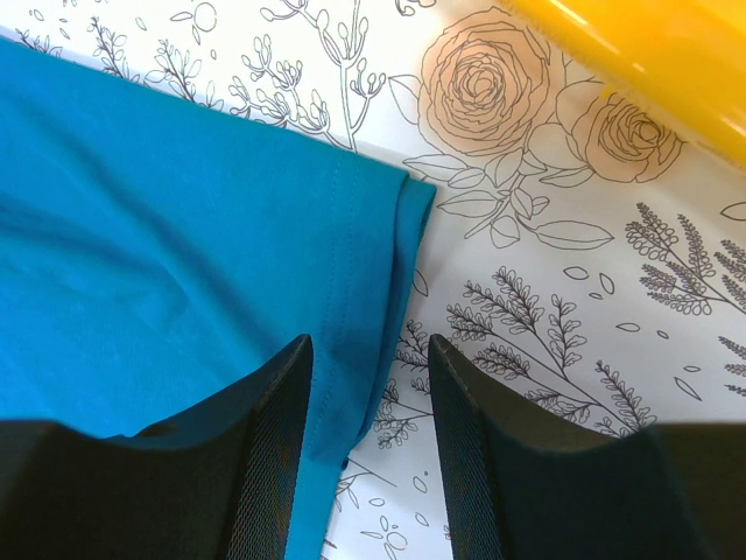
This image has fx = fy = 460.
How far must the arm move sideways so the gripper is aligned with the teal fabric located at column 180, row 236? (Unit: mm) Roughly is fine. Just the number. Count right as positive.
-72
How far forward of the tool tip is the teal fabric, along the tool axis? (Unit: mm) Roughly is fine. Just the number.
43
